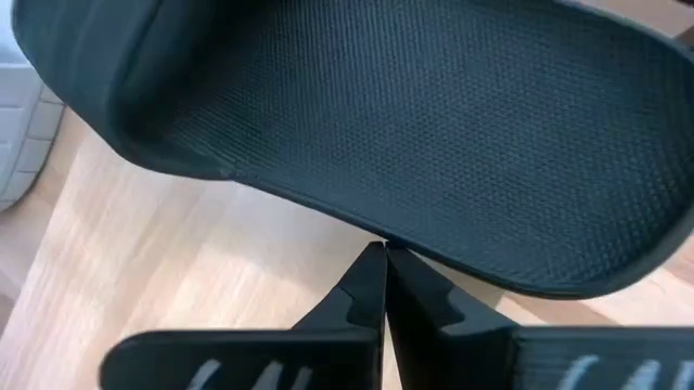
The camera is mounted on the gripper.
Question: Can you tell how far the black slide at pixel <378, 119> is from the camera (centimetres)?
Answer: 9.8 cm, roughly.

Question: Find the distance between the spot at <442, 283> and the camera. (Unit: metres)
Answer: Roughly 0.077 m.

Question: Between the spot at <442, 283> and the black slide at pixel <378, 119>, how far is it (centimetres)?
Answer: My estimate is 4.7 cm.

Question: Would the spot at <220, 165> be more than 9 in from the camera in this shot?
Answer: nope

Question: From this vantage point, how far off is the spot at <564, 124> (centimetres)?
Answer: Maybe 8.7 cm.

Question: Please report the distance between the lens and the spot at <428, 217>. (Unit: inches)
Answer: Maybe 3.7 in.

